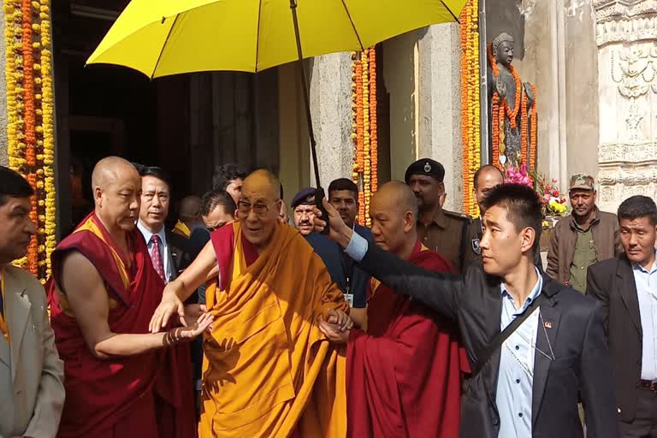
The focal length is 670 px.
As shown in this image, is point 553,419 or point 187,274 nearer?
point 553,419

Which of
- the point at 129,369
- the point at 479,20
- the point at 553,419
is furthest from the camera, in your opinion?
the point at 479,20

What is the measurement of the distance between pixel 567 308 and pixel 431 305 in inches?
21.9

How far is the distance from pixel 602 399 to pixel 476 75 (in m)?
6.43

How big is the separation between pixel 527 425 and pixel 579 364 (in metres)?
0.30

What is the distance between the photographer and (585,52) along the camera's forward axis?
1073cm

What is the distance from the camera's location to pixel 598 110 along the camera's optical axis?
35.1 ft

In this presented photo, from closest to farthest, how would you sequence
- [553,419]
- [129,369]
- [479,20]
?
[553,419] < [129,369] < [479,20]

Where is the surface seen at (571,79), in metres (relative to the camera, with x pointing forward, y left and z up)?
(10.83, -3.94, 2.25)

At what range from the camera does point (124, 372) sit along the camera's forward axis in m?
2.94

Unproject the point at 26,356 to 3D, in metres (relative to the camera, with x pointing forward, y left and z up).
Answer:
(2.47, 1.11, -0.51)

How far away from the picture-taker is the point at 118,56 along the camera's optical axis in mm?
3184

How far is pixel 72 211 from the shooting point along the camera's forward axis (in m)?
8.29

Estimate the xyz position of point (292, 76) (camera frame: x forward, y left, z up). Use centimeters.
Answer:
(845, 46, 180)

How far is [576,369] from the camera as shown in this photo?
244 cm

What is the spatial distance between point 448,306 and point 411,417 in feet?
1.66

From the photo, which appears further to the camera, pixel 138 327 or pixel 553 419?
pixel 138 327

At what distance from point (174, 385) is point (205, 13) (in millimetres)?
1870

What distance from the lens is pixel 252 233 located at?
310cm

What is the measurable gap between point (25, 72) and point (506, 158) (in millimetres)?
6483

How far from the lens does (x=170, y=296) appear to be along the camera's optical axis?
115 inches

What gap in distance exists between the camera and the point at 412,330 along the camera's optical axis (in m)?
2.87

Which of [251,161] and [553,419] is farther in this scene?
[251,161]
